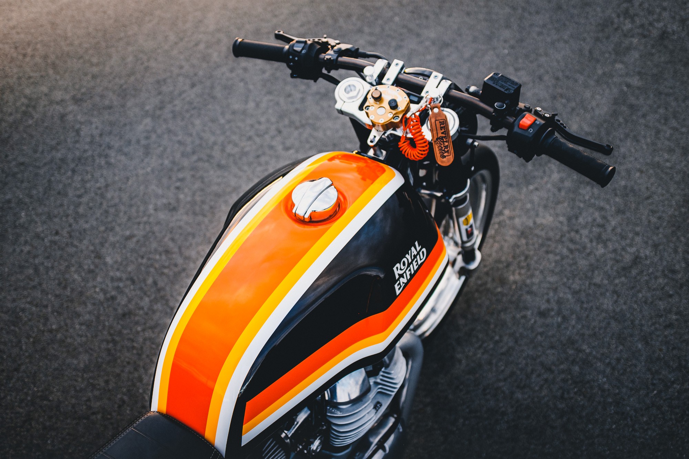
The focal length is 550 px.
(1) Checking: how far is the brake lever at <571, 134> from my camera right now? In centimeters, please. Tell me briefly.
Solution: Roughly 92.4 centimetres from the viewpoint.
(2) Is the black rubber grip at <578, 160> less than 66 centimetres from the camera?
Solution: No
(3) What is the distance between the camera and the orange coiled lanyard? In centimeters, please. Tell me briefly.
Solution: The camera is 94.6 centimetres from the orange coiled lanyard.
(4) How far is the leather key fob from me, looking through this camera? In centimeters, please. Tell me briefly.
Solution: Depth: 94.6 centimetres.
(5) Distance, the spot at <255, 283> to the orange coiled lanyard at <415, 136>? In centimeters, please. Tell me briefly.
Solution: Somewhere around 37.2 centimetres.
